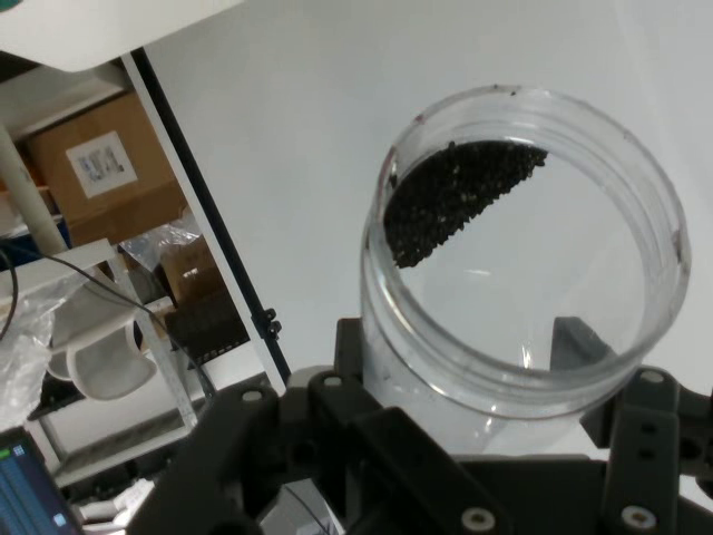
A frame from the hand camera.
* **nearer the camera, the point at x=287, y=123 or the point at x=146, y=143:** point at x=287, y=123
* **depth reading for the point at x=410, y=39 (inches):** 38.4
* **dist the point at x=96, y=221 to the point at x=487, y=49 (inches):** 30.3
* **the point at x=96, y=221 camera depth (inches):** 49.9
